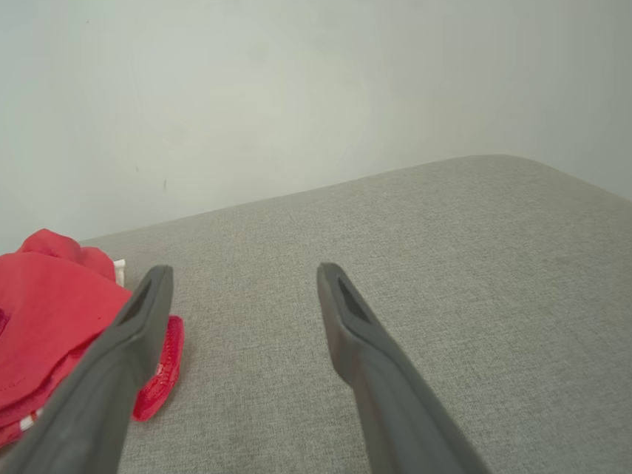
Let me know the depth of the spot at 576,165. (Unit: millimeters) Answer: 682 millimeters.
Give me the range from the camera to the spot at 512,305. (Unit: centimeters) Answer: 23.7 centimeters.
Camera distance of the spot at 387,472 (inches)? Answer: 2.4 inches.
